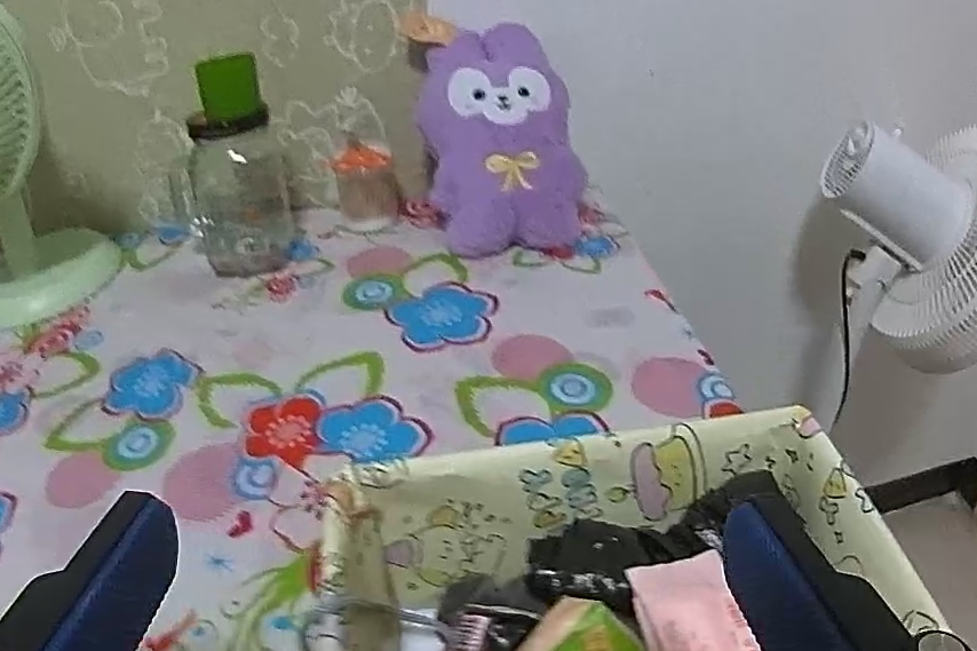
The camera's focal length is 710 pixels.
The arm sets a ruler down so it separates the purple plush toy from the green cap at (230, 87). Which side of the ruler is the purple plush toy on in the image, left or right?
Right
Reading the image from its left edge, does the white fan come later than the green cap at (230, 87)?
Yes
A guess about which side of the white fan the purple plush toy is on turned out correct. Which side was guessed, left or right?
Left
